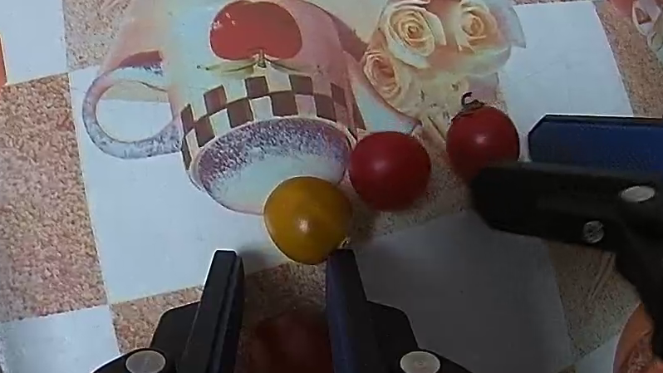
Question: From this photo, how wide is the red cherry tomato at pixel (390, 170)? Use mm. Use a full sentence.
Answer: In reality, the red cherry tomato at pixel (390, 170) is 22 millimeters wide.

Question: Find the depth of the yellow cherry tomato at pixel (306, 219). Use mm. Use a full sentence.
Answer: Along the camera's viewing axis, the yellow cherry tomato at pixel (306, 219) is 119 millimeters out.

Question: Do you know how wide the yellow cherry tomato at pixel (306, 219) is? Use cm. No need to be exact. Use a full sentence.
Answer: Width-wise, the yellow cherry tomato at pixel (306, 219) comes in at 2 centimeters.

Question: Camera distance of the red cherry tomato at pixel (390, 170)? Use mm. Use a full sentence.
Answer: In this image, the depth of the red cherry tomato at pixel (390, 170) is roughly 128 millimeters.

